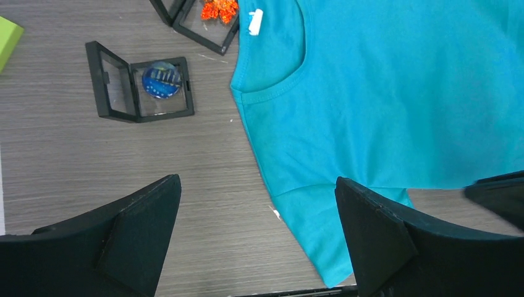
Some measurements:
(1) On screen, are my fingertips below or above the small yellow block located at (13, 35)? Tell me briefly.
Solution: The fingertips appear below the small yellow block located at (13, 35) in the photo.
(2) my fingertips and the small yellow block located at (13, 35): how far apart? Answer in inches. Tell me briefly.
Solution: Around 13.7 inches, I'd say.
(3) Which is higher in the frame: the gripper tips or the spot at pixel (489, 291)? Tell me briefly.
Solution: The gripper tips are higher in the frame.
